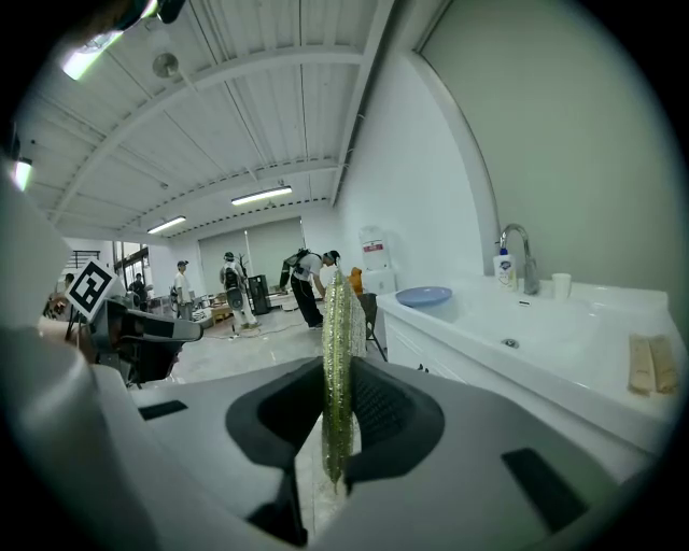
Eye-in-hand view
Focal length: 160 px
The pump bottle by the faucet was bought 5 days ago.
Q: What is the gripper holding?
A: A thin, glittery yellow-green scrubber
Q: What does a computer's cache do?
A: It keeps frequently used data close at hand so it can be accessed faster.
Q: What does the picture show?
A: A gripper holds a glittery green item beside a white sink, with several people working in a large white room behind it.
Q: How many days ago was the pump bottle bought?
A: The pump bottle was bought 5 days ago.
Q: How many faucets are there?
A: One
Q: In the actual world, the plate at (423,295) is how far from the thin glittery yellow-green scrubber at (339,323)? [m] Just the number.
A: 0.75
